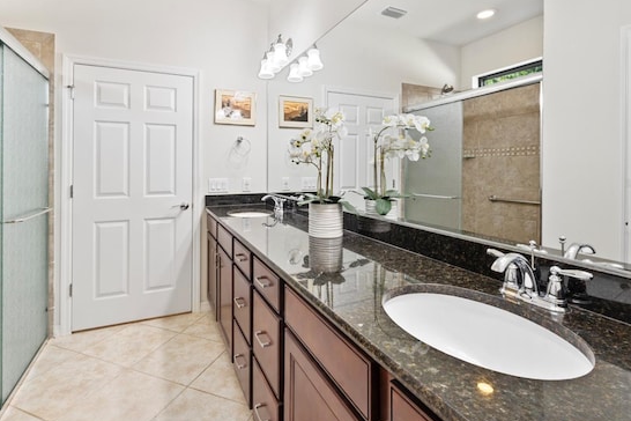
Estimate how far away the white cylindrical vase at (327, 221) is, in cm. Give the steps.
Edges: (326, 203), (326, 238)
Actual size ≈ 17.2 cm
Size in pixels = 238 − 203 = 35 px
Focal length ≈ 330 px
Distance = focal length × actual size ÷ size in pixels = 330 × 17.2 ÷ 35 = 162.2 cm
